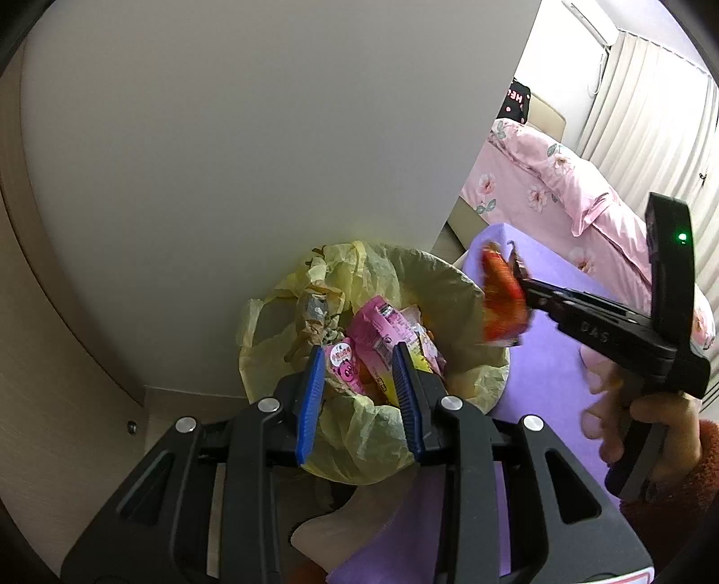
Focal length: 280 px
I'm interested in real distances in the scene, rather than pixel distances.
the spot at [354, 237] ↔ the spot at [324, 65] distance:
181 mm.
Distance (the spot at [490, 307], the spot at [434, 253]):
1149 mm.
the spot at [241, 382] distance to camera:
538 mm.
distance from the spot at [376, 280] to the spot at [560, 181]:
782 mm.
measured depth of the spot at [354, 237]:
298 mm.
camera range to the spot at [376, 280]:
295 mm.
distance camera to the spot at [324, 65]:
162 mm.
